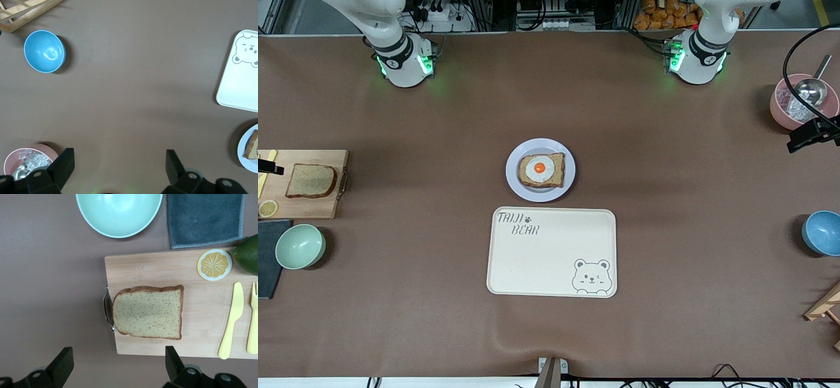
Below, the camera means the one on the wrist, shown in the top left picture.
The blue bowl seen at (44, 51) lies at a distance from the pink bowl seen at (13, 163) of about 0.442 m.
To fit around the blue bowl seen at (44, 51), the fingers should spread 0.135 m.
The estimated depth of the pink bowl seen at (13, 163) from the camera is 0.596 m.
